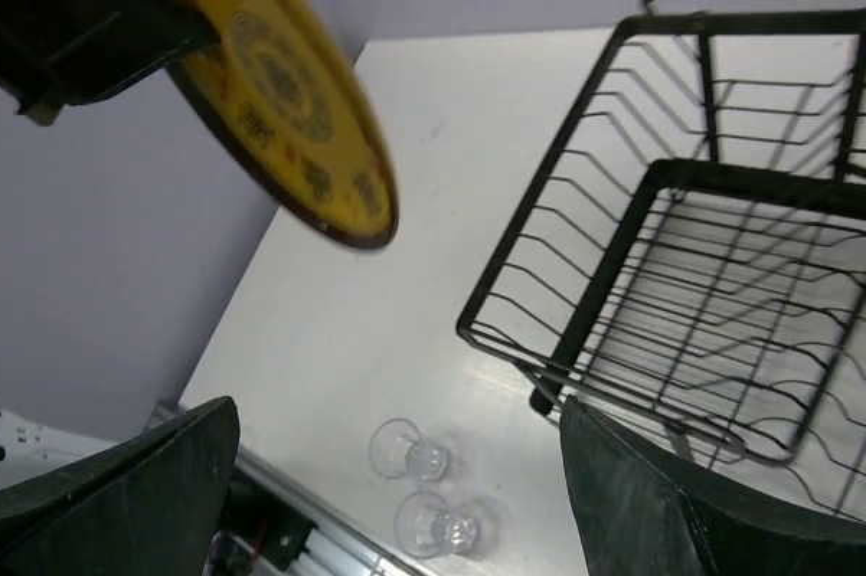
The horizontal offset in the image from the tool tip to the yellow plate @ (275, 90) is 6 centimetres left.
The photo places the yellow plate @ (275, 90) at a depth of 24 centimetres.
